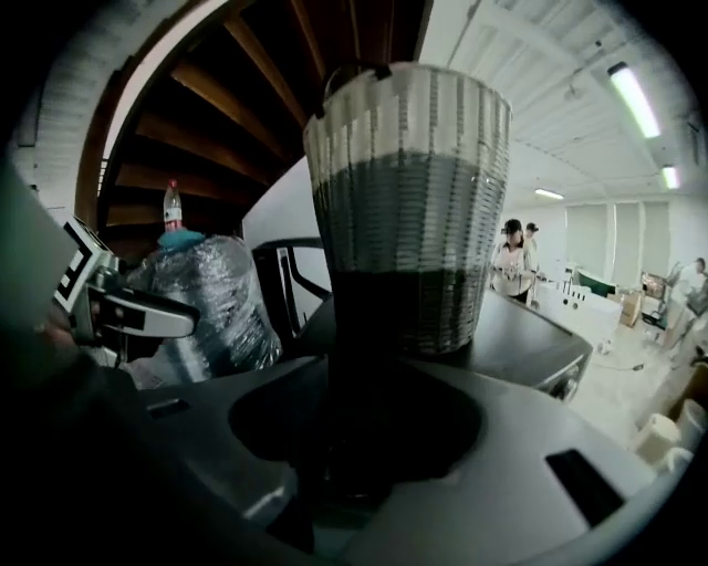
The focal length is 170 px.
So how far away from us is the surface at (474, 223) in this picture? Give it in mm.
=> The surface at (474, 223) sits about 202 mm away.
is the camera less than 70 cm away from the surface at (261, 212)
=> No
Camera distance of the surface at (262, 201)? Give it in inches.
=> 56.4 in or so.
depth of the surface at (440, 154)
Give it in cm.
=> 16.4 cm.
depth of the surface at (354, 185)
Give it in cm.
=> Close to 21.5 cm.
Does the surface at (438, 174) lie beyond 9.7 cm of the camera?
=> Yes
